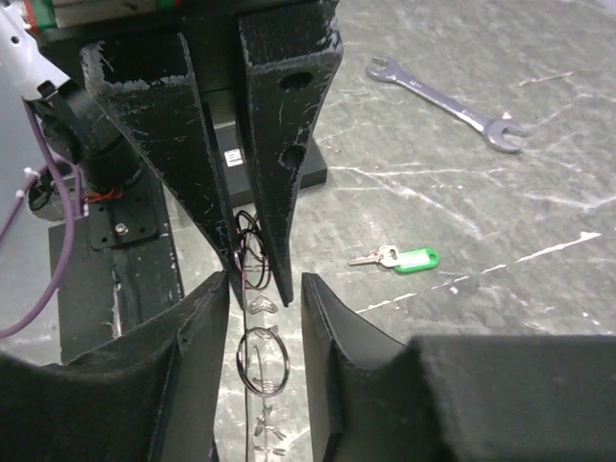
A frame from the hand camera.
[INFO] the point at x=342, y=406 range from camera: 5.2cm
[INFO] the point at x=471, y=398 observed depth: 3.2cm
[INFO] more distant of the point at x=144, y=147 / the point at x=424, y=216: the point at x=424, y=216
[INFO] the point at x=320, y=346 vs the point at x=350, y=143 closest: the point at x=320, y=346
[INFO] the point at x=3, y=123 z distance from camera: 51.2cm
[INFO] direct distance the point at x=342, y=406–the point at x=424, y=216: 42.8cm
